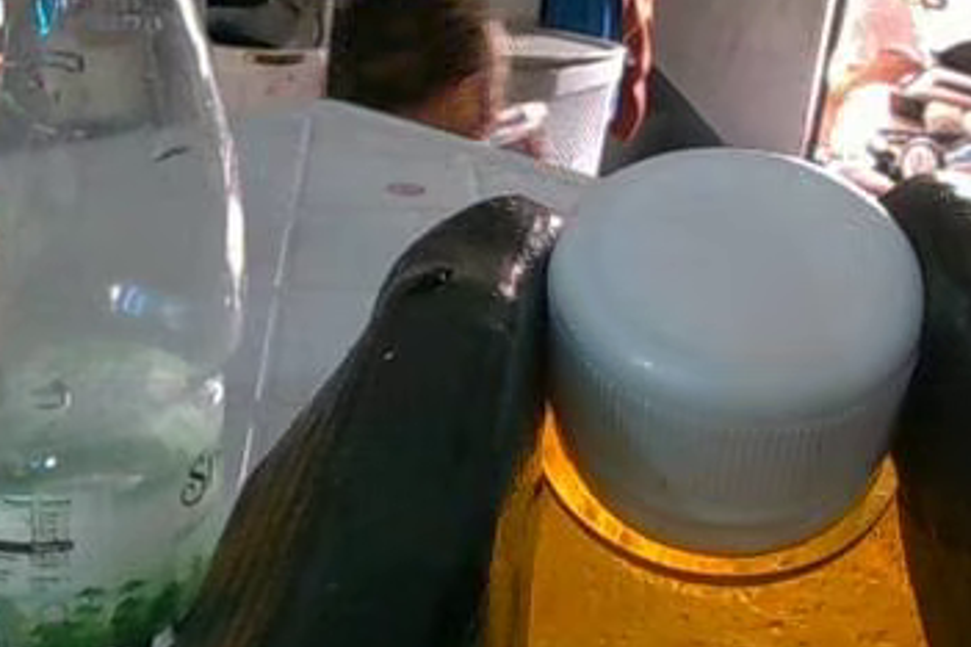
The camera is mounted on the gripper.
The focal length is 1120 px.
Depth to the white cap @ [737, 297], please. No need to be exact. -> I'd estimate 8 centimeters.
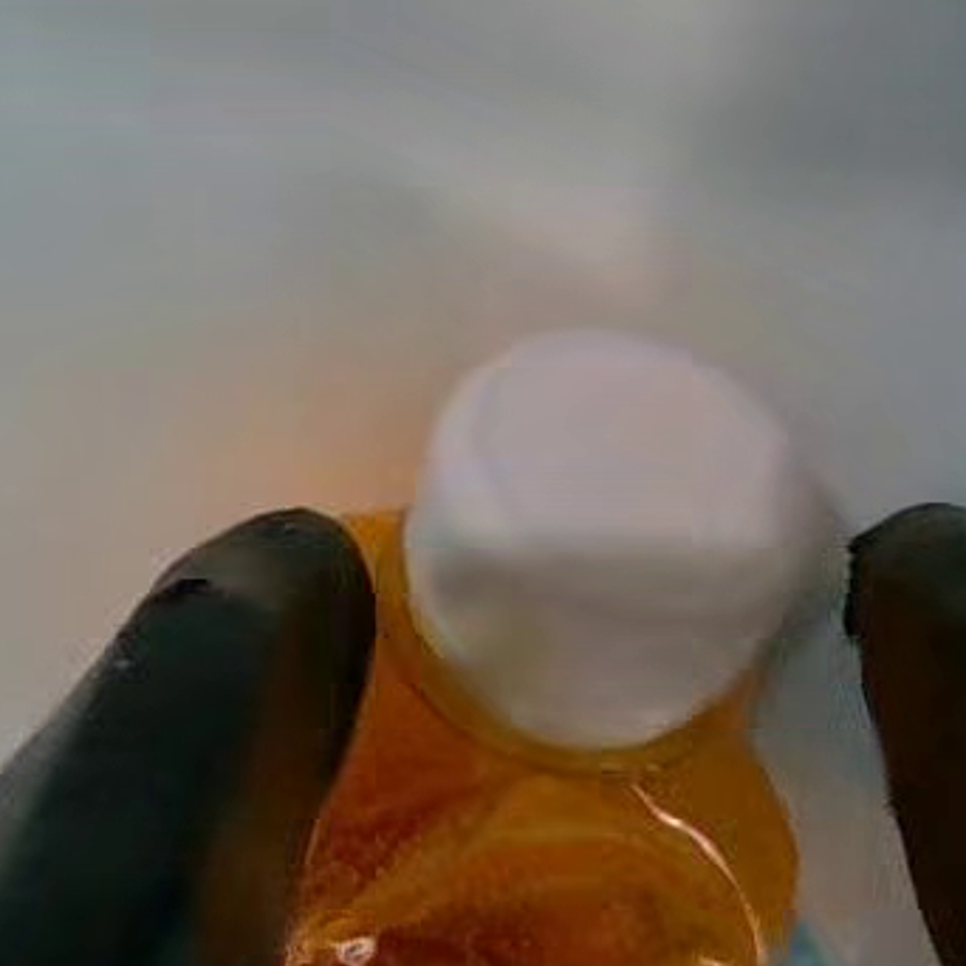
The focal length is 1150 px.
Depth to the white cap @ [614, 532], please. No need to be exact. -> I'd estimate 9 centimeters.
